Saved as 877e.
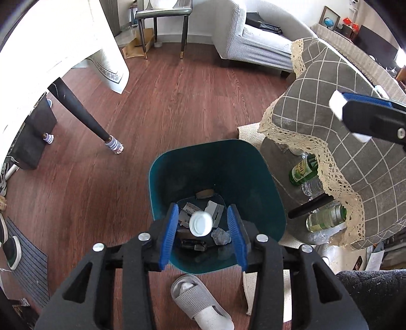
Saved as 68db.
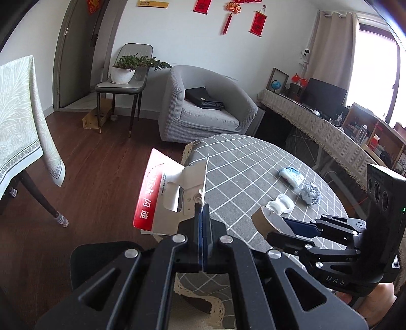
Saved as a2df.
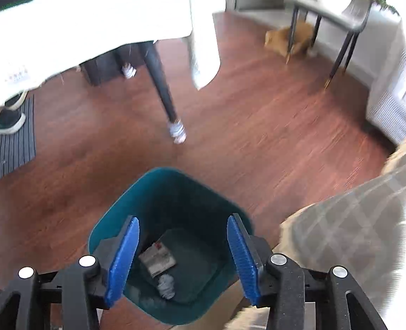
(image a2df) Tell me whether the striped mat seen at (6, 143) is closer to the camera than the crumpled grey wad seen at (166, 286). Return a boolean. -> False
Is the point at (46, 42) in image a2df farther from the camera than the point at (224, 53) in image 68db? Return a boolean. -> False
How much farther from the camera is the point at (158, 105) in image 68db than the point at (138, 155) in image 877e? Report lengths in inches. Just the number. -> 36.3
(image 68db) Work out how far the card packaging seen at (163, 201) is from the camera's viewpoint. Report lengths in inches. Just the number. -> 5.4
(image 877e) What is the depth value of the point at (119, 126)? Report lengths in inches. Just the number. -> 25.4
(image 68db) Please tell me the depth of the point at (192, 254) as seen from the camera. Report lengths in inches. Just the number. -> 2.8
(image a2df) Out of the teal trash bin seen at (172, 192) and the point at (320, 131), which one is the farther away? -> point at (320, 131)
